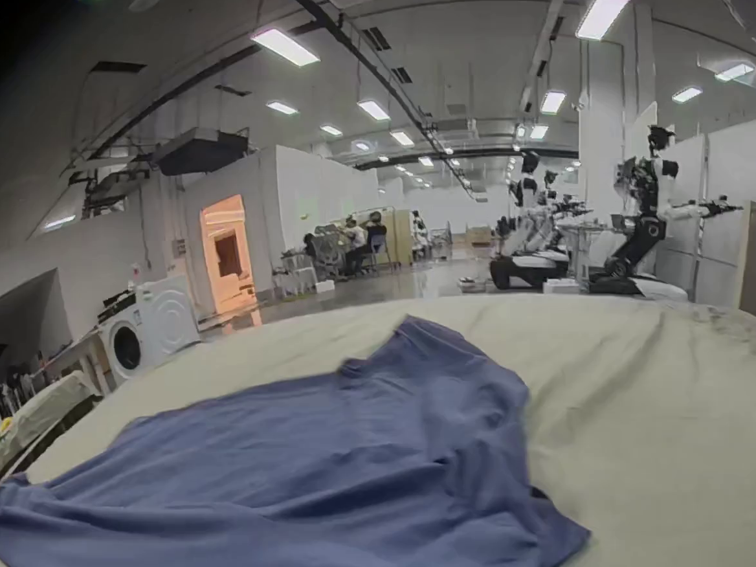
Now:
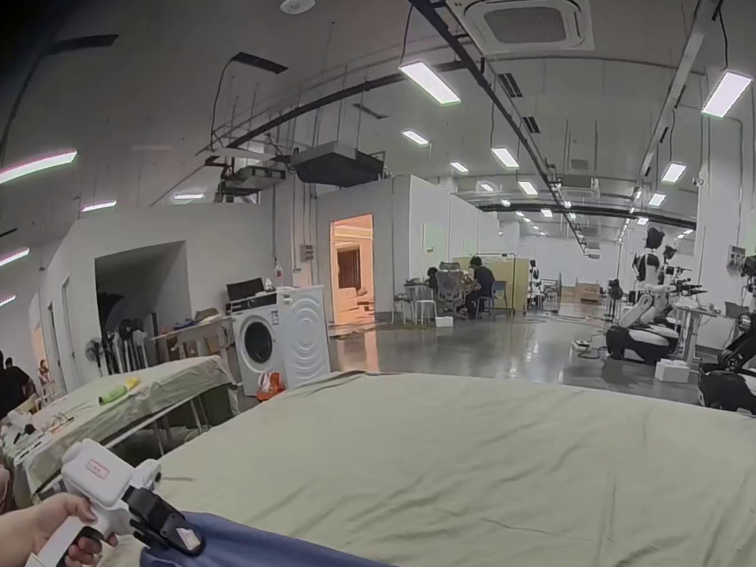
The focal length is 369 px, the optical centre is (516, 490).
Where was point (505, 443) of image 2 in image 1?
[296, 361]
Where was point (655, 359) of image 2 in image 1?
[542, 281]
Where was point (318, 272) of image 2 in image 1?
[193, 266]
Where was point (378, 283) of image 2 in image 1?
[256, 262]
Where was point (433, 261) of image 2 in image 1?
[308, 228]
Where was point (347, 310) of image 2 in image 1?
[231, 297]
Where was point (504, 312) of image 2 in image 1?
[388, 266]
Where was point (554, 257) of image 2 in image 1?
[440, 206]
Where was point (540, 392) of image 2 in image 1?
[369, 310]
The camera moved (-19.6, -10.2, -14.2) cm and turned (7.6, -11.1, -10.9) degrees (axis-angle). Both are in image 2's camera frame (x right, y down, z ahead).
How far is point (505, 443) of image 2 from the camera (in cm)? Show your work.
Match in image 1: (296, 361)
Lens distortion: too large to triangulate
Depth ~ 75.1 cm
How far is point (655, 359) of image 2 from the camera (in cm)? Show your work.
Match in image 1: (542, 281)
Lens distortion: too large to triangulate
Depth ~ 385.0 cm
